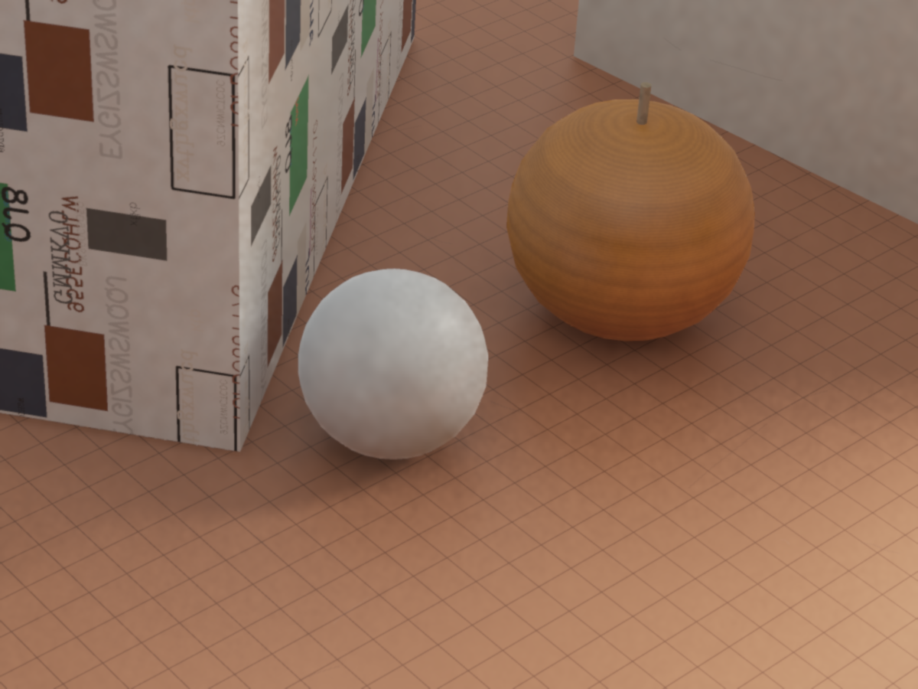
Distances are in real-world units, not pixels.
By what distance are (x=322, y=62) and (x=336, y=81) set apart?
22mm

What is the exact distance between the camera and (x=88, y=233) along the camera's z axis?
19.49 inches

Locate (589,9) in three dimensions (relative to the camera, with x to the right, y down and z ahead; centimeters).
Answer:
(3.8, -9.7, 66.6)

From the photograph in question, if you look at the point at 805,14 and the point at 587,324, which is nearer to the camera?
the point at 587,324

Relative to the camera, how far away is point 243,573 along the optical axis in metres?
0.492

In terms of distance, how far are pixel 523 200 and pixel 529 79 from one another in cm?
12.8

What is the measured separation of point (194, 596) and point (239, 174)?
8.9 cm

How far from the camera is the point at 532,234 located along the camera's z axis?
543mm

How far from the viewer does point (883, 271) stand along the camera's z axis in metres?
0.597

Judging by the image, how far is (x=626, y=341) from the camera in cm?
55.8

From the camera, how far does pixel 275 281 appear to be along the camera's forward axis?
1.748 ft

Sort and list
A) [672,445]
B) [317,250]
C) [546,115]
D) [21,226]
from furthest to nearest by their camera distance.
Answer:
1. [546,115]
2. [317,250]
3. [672,445]
4. [21,226]

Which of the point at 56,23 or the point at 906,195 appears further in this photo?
the point at 906,195

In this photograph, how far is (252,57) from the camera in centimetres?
47.5

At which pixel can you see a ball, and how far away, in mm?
[392,364], 497 mm

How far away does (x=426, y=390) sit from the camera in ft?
1.639

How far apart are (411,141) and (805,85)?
0.109 m

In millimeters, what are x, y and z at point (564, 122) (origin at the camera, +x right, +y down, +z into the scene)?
(25, -53, 551)
